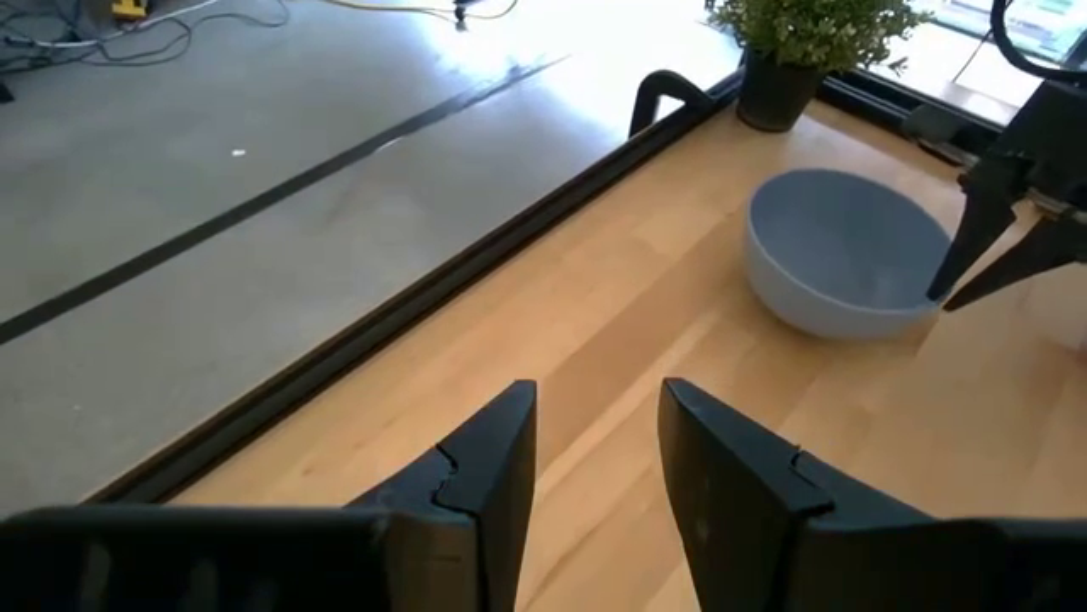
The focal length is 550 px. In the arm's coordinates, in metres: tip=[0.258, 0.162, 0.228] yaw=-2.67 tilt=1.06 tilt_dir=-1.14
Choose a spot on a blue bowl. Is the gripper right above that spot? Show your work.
Blue bowl: at (846, 245)
Going straight down, the gripper lands: below the image
Gap right in the image ≈ 0.252 m
Gap up in the image ≈ 0.285 m
Image right, in the arm's axes = (cos(yaw), sin(yaw)) = (cos(-2.67), sin(-2.67)) = (-0.891, -0.454)
Image up, in the arm's axes = (-sin(yaw), cos(yaw)) = (0.454, -0.891)
Move = gap right × image right + gap up × image up = 0.252 × (-0.891, -0.454) + 0.285 × (0.454, -0.891) = (-0.095, -0.368) m
New position = tip + move = (0.258, 0.162) + (-0.095, -0.368) = (0.163, -0.206) m
Distance to move = √((-0.095)² + (-0.368)²) = 0.380 m
Lined up (within 0.02 m)? 0.380 ≥ 0.02, so no
